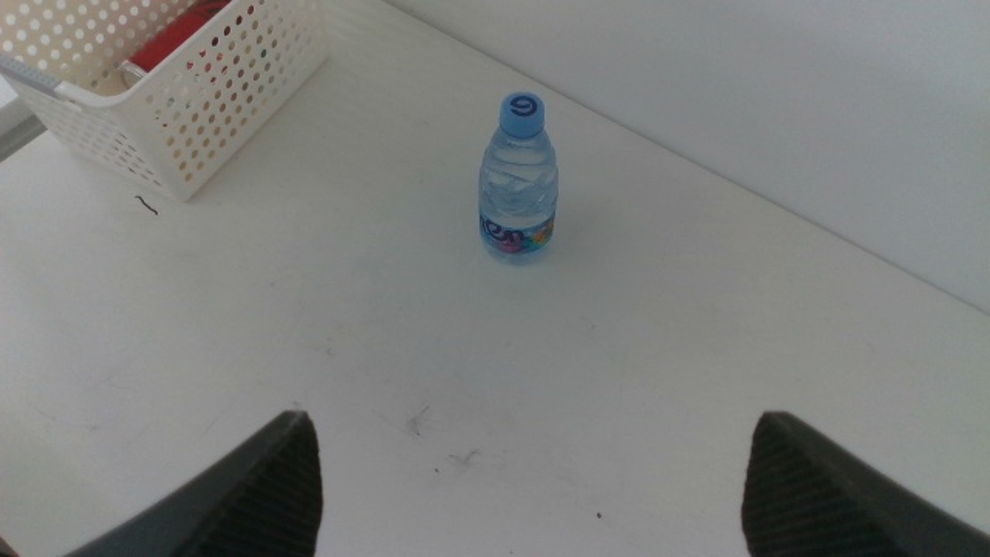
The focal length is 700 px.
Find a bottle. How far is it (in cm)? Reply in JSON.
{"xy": [517, 177], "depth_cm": 53.6}
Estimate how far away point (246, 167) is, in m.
0.680
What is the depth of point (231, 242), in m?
0.637
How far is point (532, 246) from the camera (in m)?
0.608
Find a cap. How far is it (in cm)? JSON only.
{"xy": [520, 118], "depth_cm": 49.9}
